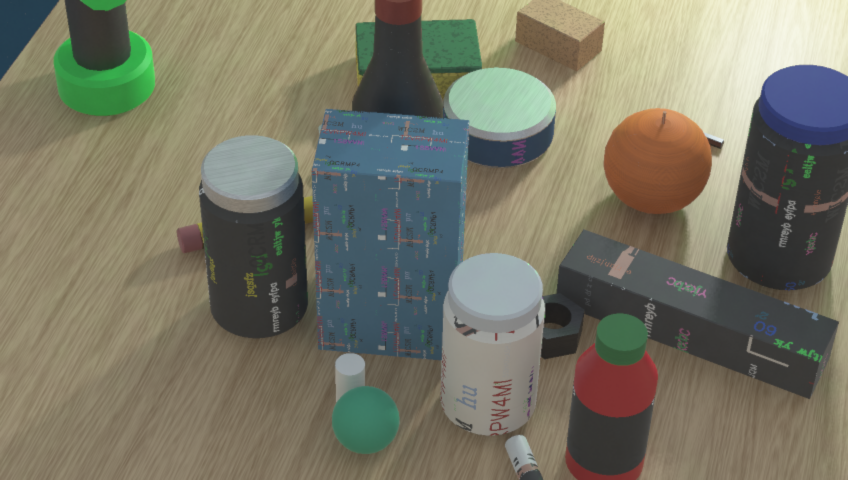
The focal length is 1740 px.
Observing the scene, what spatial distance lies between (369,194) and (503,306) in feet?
0.353

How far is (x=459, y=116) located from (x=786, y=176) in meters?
0.265

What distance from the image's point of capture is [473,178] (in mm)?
1294

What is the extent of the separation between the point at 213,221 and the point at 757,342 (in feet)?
1.184

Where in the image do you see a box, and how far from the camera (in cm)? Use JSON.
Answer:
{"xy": [387, 229], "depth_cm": 108.2}

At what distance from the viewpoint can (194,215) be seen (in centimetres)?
126.0

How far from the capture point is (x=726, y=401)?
114.0 centimetres

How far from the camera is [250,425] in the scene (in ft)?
3.670

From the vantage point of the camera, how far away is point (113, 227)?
1249 mm

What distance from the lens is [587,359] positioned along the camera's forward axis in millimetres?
1038

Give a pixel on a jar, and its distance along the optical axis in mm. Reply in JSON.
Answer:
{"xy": [491, 344], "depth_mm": 1049}

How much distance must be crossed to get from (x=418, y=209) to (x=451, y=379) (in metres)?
0.111

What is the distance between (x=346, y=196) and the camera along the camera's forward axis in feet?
3.499

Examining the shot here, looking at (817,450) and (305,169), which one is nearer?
(817,450)

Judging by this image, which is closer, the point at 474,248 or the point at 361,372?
the point at 361,372

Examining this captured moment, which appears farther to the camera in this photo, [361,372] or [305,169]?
[305,169]

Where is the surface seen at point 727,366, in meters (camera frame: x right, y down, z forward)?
(0.203, 0.084, 1.159)

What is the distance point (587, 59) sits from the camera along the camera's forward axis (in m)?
1.392

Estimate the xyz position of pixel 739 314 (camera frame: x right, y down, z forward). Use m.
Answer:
(0.208, 0.049, 1.145)
